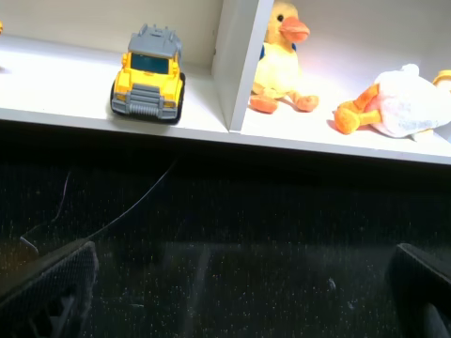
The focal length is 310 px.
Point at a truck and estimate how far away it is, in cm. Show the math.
Location: (148, 72)
Edge pixels: (143, 118), (160, 28)
Span in pixels = √((160 - 143)² + (118 - 28)²) = 92 px
True span ≈ 8.4 cm
Depth = focal length × true span / span in pixels = 310 × 8.4 / 92 = 28.3 cm
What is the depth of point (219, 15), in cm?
41.7
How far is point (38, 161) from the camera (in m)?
0.34
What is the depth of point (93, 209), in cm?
30.2
